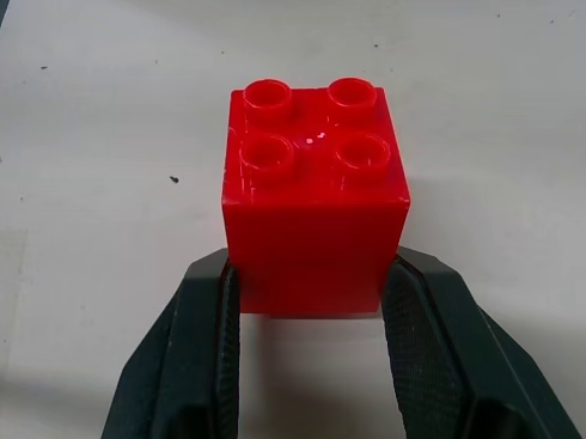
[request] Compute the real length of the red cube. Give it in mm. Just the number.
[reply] 45
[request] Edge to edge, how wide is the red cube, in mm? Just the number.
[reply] 30
